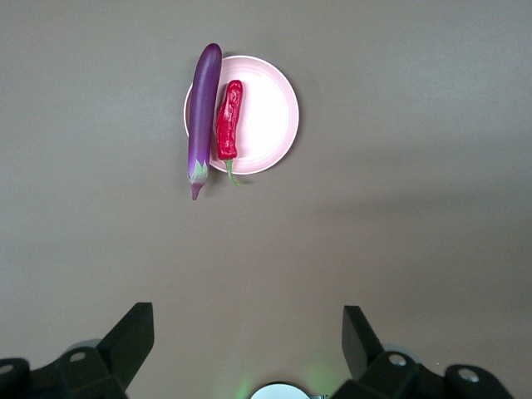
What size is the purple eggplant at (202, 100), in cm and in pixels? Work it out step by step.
Real span ≈ 24.2 cm
Edges: (192, 194), (209, 44)
Span in the image = √((209 − 192)² + (194 − 44)²) = 151 px
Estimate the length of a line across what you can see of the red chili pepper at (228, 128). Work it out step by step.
Real span ≈ 15.0 cm
Edges: (227, 170), (231, 80)
Span in the image = √((231 − 227)² + (170 − 80)²) = 90 px
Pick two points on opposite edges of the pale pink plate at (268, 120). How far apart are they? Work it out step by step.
Real span ≈ 19.0 cm
Edges: (256, 58), (256, 172)
Span in the image = 172 − 58 = 114 px
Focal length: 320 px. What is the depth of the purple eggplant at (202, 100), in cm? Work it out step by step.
Distance from the camera = focal length × real span / span in the image = 320 × 24.2 / 151 = 51.3 cm
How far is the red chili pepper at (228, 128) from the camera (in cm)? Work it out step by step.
Distance from the camera = focal length × real span / span in the image = 320 × 15.0 / 90 = 53.3 cm
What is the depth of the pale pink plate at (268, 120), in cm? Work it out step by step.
Distance from the camera = focal length × real span / span in the image = 320 × 19.0 / 114 = 53.3 cm
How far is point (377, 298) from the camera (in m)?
0.644
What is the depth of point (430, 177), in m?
0.587
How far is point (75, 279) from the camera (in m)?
0.658
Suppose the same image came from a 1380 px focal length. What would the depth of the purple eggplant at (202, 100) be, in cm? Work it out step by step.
Distance from the camera = focal length × real span / span in the image = 1380 × 24.2 / 151 = 221.2 cm
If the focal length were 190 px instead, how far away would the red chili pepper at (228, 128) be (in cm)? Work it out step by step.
Distance from the camera = focal length × real span / span in the image = 190 × 15.0 / 90 = 31.7 cm
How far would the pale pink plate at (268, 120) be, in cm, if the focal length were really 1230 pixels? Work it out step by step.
Distance from the camera = focal length × real span / span in the image = 1230 × 19.0 / 114 = 205.0 cm
